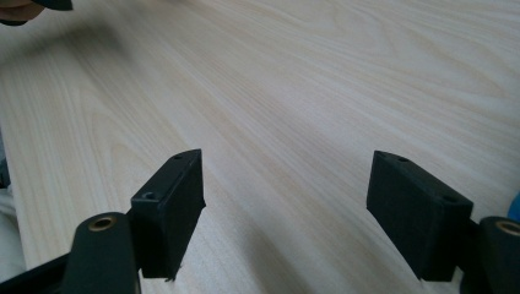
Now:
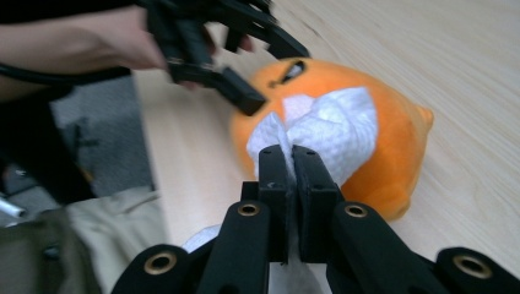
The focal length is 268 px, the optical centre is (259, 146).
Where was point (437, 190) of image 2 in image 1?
[297, 26]
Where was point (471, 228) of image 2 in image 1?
[332, 45]
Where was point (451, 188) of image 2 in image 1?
[312, 19]
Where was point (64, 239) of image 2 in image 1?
out of view
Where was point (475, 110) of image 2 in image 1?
out of view
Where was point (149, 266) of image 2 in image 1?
on the gripper
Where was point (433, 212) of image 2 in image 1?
[293, 45]
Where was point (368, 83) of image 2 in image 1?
out of view
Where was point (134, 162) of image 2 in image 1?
hidden
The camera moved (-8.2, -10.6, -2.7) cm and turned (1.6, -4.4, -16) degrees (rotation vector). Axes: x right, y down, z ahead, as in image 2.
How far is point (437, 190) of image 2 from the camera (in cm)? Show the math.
Match in image 1: (297, 26)
Lens distortion: small
With the camera's turn undone = (297, 26) rotated by (-1.6, 4.4, 16) degrees = (348, 51)
Parallax in y = 51 − 190 = -139 px
Pixels from centre = 51 − 146 = -95 px
Depth = (focal length × move down − pixels from centre × move ahead) / parallax = (268 × (-10.6) − (-95) × (-2.7)) / (-139) = (-2840.8 − 256.5) / (-139) = -3097.3 / (-139) = 22.3 cm
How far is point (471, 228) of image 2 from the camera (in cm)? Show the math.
Match in image 1: (332, 45)
Lens distortion: small
With the camera's turn undone = (332, 45) rotated by (-1.6, 4.4, 16) degrees = (378, 78)
Parallax in y = 78 − 228 = -150 px
Pixels from centre = 78 − 146 = -68 px
Depth = (focal length × move down − pixels from centre × move ahead) / parallax = (268 × (-10.6) − (-68) × (-2.7)) / (-150) = (-2840.8 − 183.6) / (-150) = -3024.4 / (-150) = 20.2 cm
